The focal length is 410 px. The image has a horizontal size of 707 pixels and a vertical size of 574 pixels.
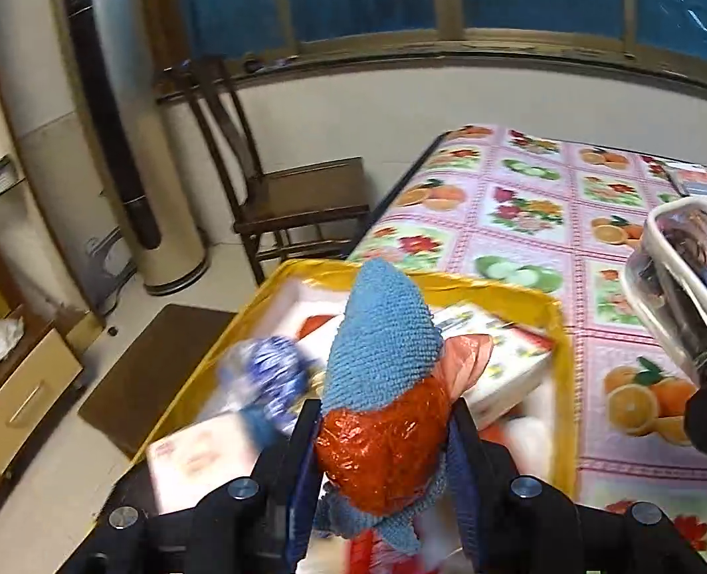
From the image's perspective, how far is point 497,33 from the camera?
1179 millimetres

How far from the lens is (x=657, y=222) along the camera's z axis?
0.09 meters

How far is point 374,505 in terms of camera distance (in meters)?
0.09

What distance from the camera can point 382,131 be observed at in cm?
144.7

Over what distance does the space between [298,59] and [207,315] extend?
113.0 cm

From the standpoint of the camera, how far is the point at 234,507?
0.07 m

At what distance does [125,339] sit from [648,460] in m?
1.91

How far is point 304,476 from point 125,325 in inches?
77.85

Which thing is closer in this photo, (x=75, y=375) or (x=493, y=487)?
(x=493, y=487)

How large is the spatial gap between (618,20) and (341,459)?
1548 mm

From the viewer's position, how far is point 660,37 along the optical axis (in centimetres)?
89.1

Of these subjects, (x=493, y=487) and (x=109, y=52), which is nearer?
(x=493, y=487)

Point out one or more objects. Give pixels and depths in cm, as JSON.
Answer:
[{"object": "yellow bin", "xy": [563, 347], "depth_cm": 23.6}, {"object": "tablecloth", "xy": [592, 323], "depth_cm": 30.2}]

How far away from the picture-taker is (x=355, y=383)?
0.10 metres

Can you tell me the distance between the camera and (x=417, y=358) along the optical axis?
100mm

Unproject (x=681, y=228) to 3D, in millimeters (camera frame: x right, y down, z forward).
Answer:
(96, -19, 91)

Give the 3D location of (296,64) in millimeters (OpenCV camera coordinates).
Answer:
(-233, -867, 1420)

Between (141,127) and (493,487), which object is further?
(141,127)
